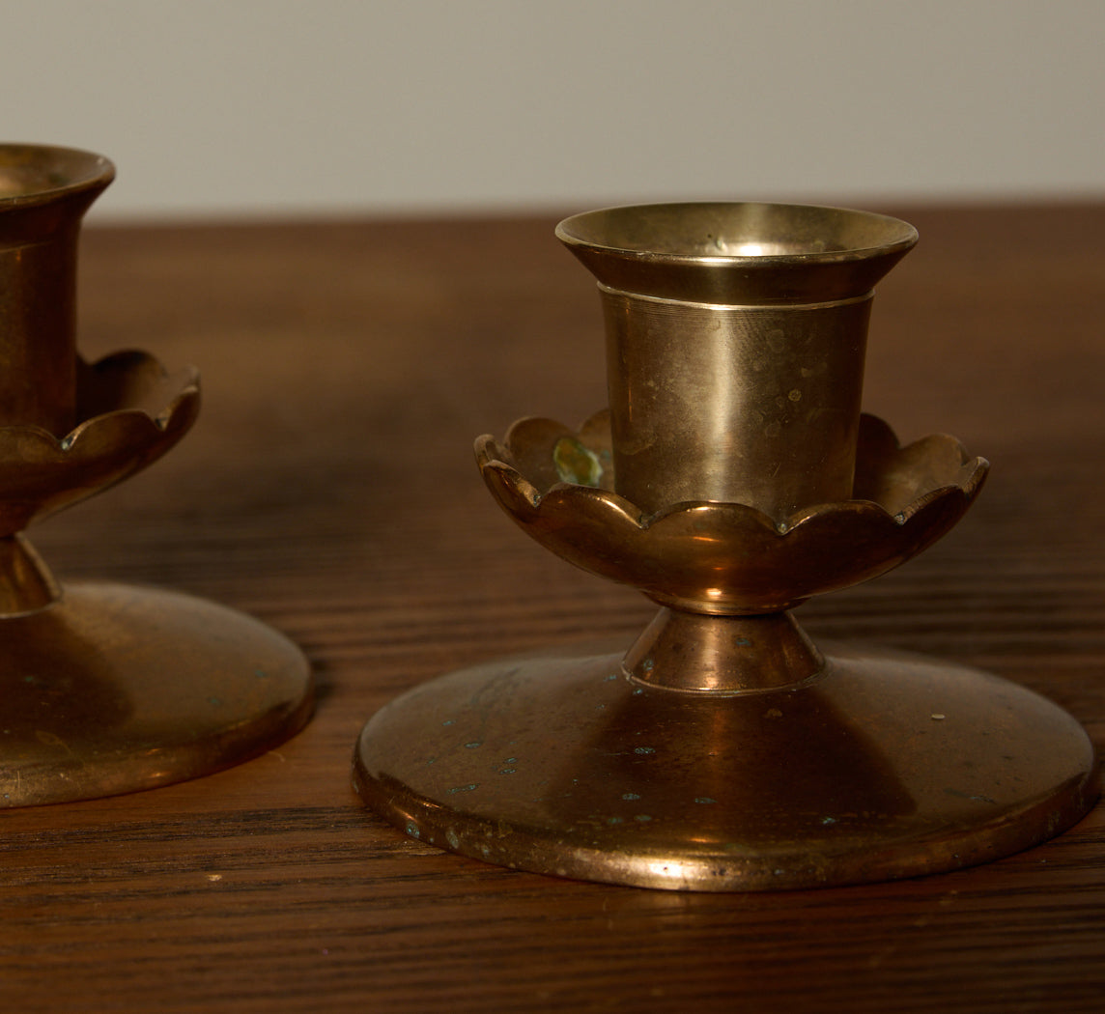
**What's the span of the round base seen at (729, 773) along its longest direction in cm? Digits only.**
7.5

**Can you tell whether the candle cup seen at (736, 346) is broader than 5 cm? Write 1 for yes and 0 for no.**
0

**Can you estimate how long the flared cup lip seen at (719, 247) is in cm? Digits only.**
3.8

